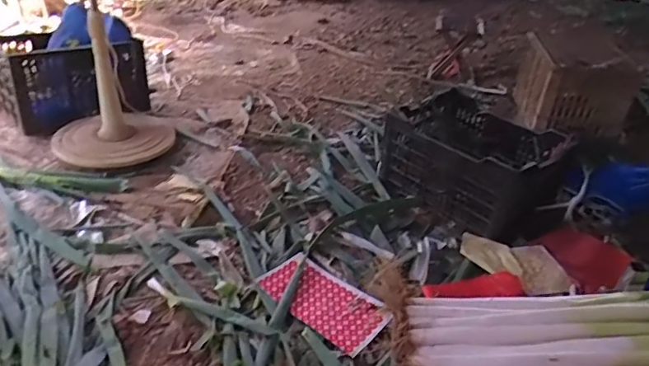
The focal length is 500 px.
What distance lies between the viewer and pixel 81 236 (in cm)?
129.2

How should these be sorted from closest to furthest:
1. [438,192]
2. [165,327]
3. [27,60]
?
[165,327], [438,192], [27,60]

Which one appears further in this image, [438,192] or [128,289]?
[438,192]

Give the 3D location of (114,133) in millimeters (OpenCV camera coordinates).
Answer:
(-688, -160, 1623)

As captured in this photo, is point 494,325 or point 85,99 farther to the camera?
point 85,99

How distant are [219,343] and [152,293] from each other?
0.232m

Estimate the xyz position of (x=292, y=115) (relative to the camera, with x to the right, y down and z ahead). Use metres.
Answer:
(-0.131, -0.278, 2.059)

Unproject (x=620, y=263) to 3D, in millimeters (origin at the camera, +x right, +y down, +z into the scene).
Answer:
(820, 222, 1376)

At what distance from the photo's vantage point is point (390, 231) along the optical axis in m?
1.495

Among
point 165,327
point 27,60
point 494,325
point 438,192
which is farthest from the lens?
point 27,60

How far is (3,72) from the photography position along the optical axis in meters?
1.669

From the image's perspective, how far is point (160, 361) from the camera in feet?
3.396

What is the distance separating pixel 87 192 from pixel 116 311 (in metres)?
0.478

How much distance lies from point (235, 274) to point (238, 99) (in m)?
1.092

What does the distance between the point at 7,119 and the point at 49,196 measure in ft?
1.775

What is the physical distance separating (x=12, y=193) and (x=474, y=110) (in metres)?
1.484

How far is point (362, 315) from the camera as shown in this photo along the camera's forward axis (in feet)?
3.757

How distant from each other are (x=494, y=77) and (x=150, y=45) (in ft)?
5.935

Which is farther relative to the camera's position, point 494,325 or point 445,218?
point 445,218

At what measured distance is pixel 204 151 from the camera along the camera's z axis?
5.648ft

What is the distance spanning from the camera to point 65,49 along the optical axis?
183.4 cm

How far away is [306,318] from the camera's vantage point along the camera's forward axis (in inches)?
44.82

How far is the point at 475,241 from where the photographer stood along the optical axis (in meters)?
1.354
